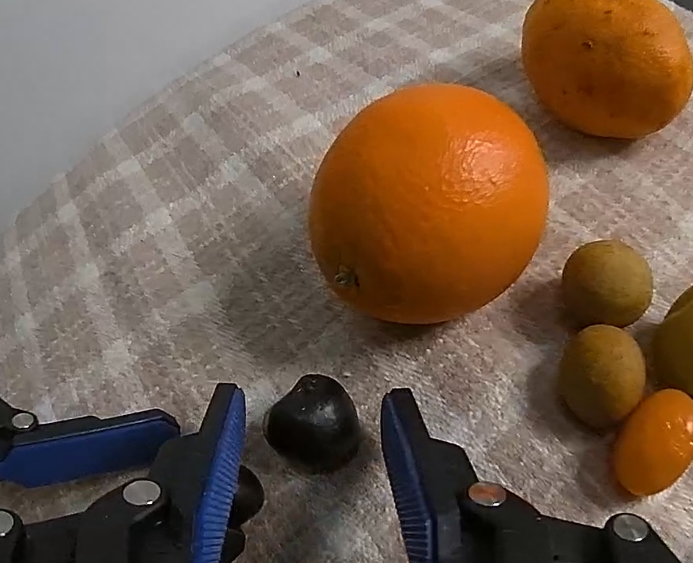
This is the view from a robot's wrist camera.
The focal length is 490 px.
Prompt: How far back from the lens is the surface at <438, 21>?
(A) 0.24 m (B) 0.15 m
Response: (A) 0.24 m

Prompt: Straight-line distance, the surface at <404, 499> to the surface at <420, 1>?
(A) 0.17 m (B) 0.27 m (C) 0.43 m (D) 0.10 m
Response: (B) 0.27 m

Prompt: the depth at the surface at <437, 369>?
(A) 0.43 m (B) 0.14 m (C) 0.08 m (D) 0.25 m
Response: (B) 0.14 m

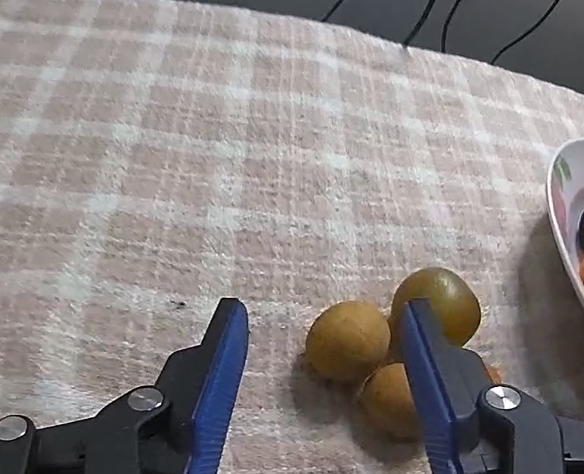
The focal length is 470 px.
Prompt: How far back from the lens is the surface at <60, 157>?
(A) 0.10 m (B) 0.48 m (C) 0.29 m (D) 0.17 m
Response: (D) 0.17 m

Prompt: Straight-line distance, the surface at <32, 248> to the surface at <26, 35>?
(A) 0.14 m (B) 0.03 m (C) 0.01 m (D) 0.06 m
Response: (A) 0.14 m

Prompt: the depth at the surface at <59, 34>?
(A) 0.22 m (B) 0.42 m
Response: (A) 0.22 m

